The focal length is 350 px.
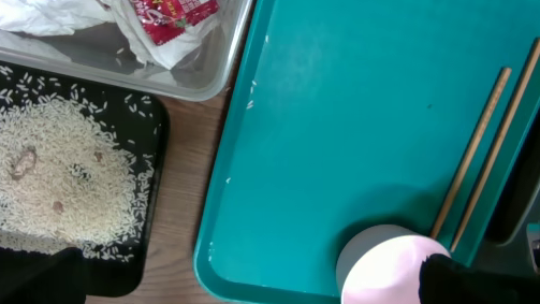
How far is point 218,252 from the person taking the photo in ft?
1.165

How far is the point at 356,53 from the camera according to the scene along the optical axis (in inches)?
12.86

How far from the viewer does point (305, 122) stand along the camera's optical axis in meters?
0.336

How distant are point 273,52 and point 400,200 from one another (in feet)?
0.678

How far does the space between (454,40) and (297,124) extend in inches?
6.81

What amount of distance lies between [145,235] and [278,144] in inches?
6.10

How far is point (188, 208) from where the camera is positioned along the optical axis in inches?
13.34

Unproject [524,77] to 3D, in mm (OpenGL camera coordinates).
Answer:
(259, 75, -361)

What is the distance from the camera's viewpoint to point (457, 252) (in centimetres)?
40.5

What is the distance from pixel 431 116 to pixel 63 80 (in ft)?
1.135

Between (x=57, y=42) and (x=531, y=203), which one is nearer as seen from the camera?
(x=57, y=42)

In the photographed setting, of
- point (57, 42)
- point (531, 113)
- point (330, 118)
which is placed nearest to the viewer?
point (57, 42)

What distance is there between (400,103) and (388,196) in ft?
0.320

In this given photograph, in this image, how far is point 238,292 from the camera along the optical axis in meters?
0.361

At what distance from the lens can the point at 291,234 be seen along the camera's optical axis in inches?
14.36

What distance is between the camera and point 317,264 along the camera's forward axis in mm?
380

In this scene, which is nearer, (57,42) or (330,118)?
(57,42)

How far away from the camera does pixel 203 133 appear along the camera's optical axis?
0.322m

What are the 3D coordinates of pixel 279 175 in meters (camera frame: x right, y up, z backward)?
(0.009, -0.023, -0.345)

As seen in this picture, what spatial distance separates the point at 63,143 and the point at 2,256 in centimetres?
12.5

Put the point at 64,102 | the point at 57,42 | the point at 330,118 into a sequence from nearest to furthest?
the point at 57,42
the point at 64,102
the point at 330,118

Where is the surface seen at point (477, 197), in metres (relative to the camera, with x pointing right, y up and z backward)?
(0.226, -0.049, -0.389)

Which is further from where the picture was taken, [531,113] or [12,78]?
[531,113]
